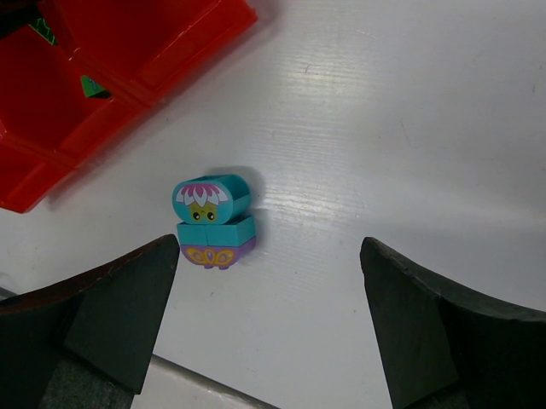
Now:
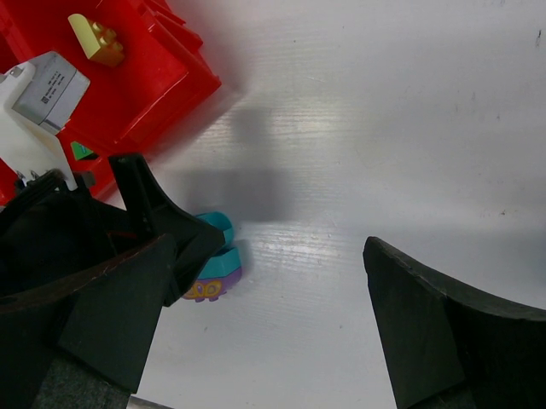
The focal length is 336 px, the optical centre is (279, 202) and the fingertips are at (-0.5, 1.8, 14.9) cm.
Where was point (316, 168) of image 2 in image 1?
[352, 140]
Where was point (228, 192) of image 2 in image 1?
[250, 154]
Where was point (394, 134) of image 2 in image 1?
[449, 112]
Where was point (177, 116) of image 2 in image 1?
[203, 55]
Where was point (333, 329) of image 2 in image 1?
[346, 312]
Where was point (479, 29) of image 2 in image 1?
out of view
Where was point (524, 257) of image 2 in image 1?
out of view
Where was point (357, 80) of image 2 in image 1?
[416, 41]
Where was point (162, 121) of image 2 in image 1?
[185, 60]
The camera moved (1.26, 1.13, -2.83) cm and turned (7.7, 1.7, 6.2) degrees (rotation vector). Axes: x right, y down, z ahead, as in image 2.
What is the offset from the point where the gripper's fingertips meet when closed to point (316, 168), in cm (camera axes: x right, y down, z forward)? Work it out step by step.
Same point in image 1: (352, 140)
Lens distortion: small
Without the rotation = (352, 140) rotated by (-7.7, -1.7, -6.2) degrees = (336, 179)
Shift in x = 336 - 316 = 20 px
Pixels from centre = 336 - 279 = 57 px
Depth = (focal length × move right - pixels from centre × move ahead) / shift = (336 × 1.26 - 57 × (-2.83)) / 20 = (423.36 - (-161.31)) / 20 = 584.67 / 20 = 29.2 cm
Right of the camera = (x - centre x) × depth / focal length = (316 - 279) × 29.2 / 336 = 3.2 cm
Down from the camera = (y - centre y) × depth / focal length = (168 - 202) × 29.2 / 336 = -3.0 cm
From the fingertips = (right, down, depth) - fingertips = (3.2, -3.0, 29.2) - (-0.5, 1.8, 14.9) = (3.7, -4.8, 14.3) cm
Would closing now pinch that exact spot? no
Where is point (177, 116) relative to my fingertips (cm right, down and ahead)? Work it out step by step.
Same point in image 1: (203, 55)
Lens distortion: small
Without the rotation = (203, 55) rotated by (-7.7, -1.7, -6.2) degrees = (184, 114)
Shift in x = 184 - 177 = 7 px, too small to triangulate
Depth by eye ≈ 30.1 cm
Right of the camera = (x - centre x) × depth / focal length = (177 - 279) × 30.1 / 336 = -9.1 cm
Down from the camera = (y - centre y) × depth / focal length = (116 - 202) × 30.1 / 336 = -7.7 cm
From the fingertips = (right, down, depth) - fingertips = (-9.1, -7.7, 30.1) - (-0.5, 1.8, 14.9) = (-8.6, -9.5, 15.2) cm
Would closing now pinch that exact spot? no
